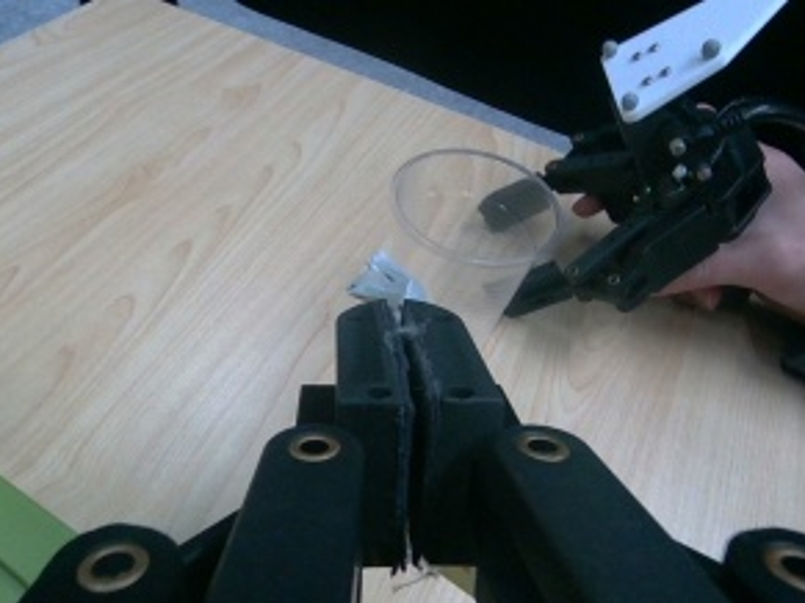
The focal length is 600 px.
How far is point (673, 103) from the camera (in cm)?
25.5
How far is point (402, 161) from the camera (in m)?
0.408
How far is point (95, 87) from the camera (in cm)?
43.1
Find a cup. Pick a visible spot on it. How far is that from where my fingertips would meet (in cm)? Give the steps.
Where the fingertips would meet: pixel (388, 372), depth ~ 11.4 cm
Cup: pixel (477, 208), depth ~ 27.6 cm
Forward = object depth - fingertip depth = 27.6 - 11.4 = 16.2 cm
Right of the fingertips ~ 5.5 cm
Down from the fingertips ~ -6.4 cm
Distance = sqrt(forward**2 + right**2 + down**2) = sqrt(16.2**2 + 5.5**2 + (-6.4)**2) = 18.3 cm
